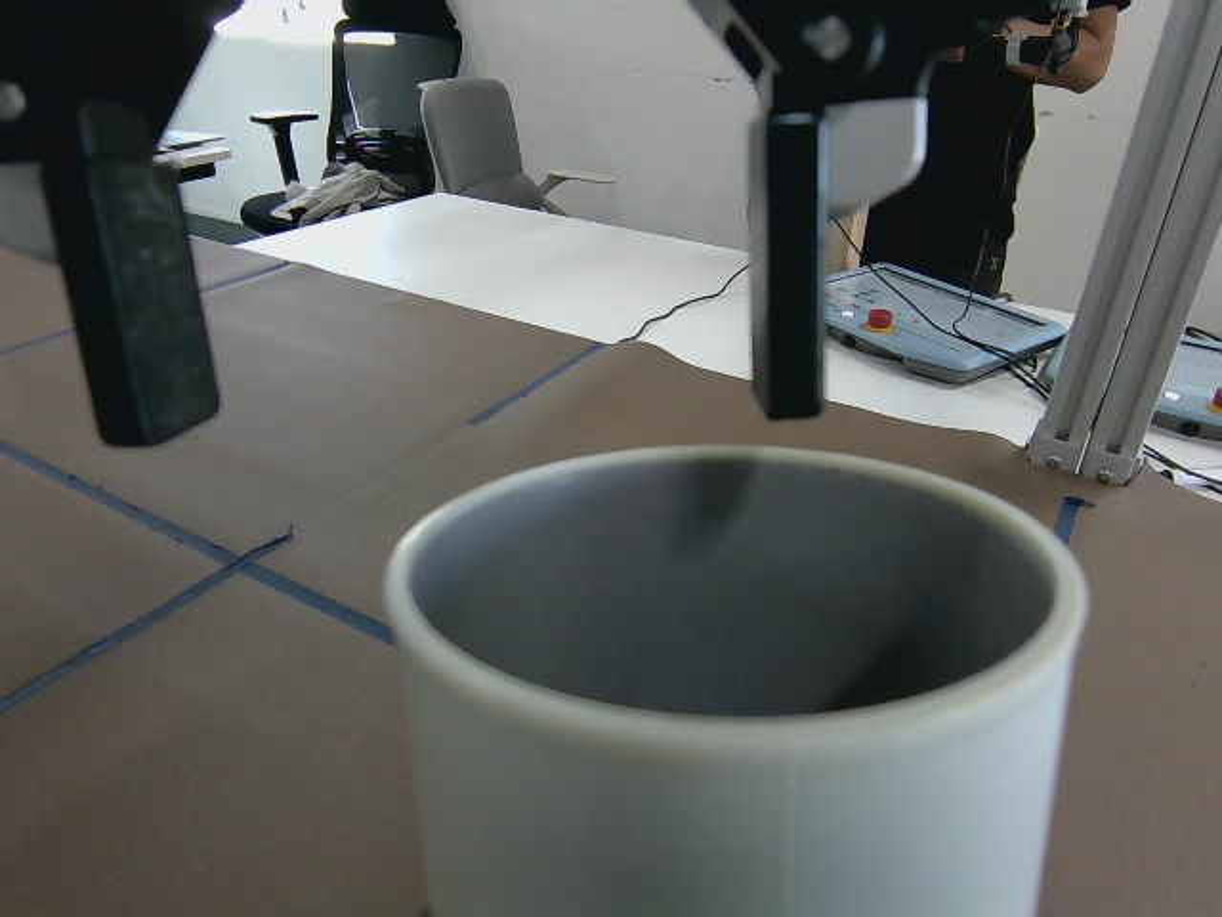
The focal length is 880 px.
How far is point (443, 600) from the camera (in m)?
0.123
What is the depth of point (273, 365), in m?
0.739
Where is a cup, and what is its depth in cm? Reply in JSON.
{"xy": [722, 679], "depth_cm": 15.3}
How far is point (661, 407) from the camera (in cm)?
69.2
